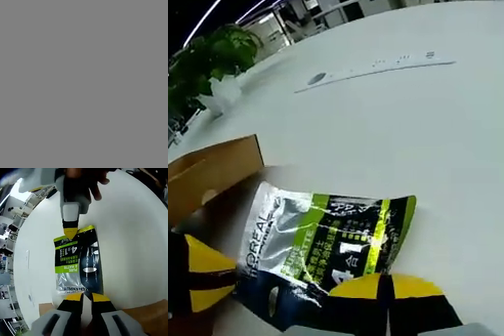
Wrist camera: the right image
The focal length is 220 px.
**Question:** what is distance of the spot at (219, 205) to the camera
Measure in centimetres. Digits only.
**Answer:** 27.9

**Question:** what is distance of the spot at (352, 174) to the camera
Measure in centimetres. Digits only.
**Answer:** 18.8

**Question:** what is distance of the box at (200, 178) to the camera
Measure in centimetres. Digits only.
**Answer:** 17.4

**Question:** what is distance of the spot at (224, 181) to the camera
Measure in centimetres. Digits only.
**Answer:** 20.0

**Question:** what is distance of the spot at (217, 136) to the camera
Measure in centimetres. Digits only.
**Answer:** 50.9

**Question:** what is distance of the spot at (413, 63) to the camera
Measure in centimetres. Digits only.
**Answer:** 27.4

